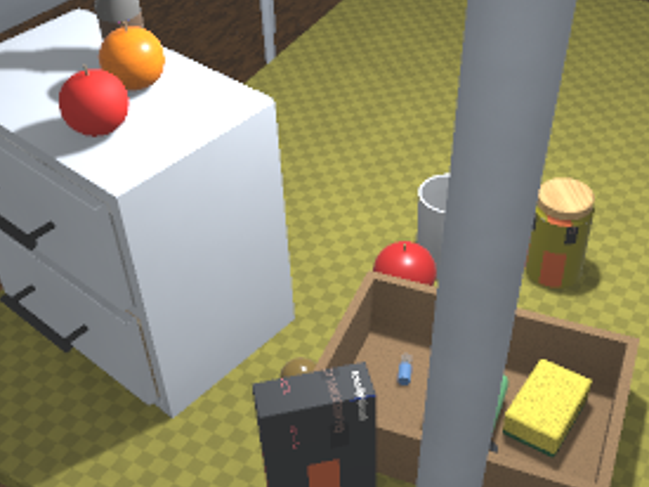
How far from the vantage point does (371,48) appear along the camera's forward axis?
1524 millimetres

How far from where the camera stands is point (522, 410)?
2.914 ft

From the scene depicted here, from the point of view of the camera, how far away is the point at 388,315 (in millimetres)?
1016

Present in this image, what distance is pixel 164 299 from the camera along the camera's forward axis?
0.851m

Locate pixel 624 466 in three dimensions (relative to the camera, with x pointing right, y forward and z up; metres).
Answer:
(0.301, 0.875, -0.224)

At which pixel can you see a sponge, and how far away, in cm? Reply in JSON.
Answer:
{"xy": [546, 407], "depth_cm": 88.9}

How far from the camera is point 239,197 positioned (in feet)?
2.861

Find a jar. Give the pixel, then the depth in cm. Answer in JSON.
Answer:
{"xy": [560, 232], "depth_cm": 100.2}

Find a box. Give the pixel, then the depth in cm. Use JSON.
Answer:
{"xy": [319, 452], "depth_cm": 73.8}

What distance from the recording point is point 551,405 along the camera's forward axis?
89.1 cm

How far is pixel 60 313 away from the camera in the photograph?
3.209ft

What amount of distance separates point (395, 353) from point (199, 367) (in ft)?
0.722

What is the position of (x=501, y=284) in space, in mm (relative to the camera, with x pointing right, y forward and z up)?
(86, 428, -20)

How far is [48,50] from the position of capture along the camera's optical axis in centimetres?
94.3
